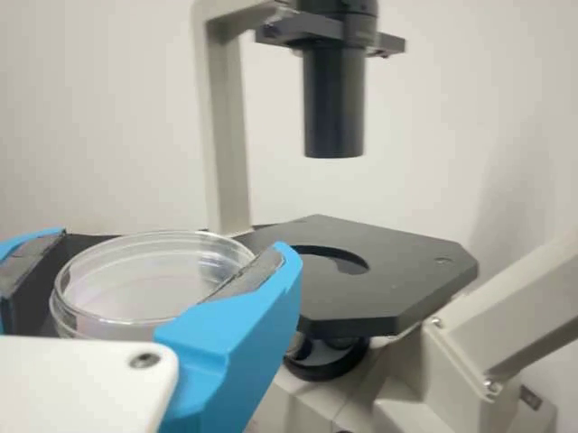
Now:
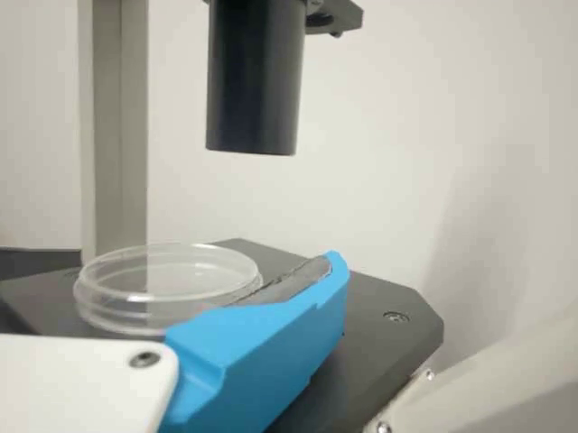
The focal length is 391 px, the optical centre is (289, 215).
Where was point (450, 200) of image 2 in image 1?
[482, 212]
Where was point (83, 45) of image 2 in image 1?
[214, 121]
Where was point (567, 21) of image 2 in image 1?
[560, 74]
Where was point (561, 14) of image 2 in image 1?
[555, 69]
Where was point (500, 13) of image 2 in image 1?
[509, 70]
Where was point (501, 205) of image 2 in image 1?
[523, 213]
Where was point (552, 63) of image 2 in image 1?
[551, 105]
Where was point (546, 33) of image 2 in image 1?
[545, 83]
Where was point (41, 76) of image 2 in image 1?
[133, 126]
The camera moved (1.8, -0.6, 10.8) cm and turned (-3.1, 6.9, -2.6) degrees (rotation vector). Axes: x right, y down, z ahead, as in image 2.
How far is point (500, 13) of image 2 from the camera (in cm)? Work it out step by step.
In image 1: (509, 70)
Lens distortion: small
Corrected for the turn = (509, 70) rotated by (3.1, -6.9, 2.6) degrees = (461, 64)
Disparity in y = 64 - 13 = 51 px
Pixels from centre = 64 - 215 = -151 px
Depth = (focal length × move down - pixels from centre × move ahead) / disparity = (391 × (-0.6) - (-151) × 10.8) / 51 = (-234.6 - (-1630.8)) / 51 = 1396.2 / 51 = 27.4 cm
